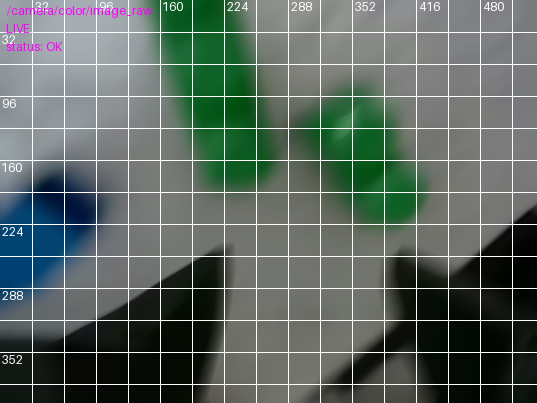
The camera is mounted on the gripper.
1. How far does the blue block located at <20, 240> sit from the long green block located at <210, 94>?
about 8.9 cm
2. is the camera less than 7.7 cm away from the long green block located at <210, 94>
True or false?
false
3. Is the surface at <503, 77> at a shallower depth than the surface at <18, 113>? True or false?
false
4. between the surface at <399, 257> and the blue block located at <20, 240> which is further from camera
the blue block located at <20, 240>
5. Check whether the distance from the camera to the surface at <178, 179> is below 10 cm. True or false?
false
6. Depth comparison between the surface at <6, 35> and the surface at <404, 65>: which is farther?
the surface at <404, 65>
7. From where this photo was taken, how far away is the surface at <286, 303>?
about 21.2 cm
